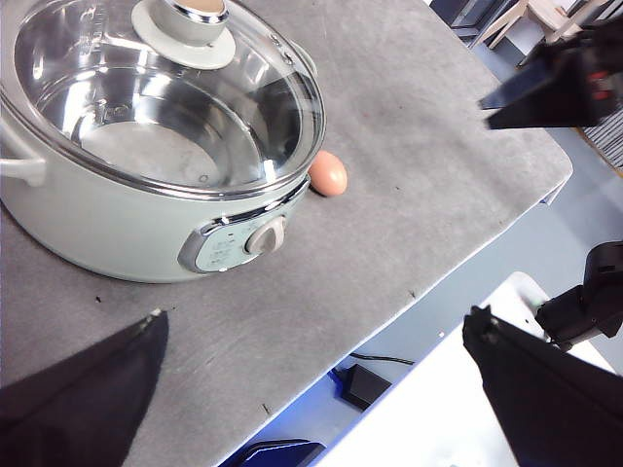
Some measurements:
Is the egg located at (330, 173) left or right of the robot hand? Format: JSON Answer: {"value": "right"}
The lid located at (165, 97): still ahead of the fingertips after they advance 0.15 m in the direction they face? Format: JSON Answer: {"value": true}
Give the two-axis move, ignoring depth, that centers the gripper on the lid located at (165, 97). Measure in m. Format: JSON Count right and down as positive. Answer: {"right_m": -0.151, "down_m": -0.045}
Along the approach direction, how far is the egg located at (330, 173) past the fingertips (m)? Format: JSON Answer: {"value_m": 0.393}
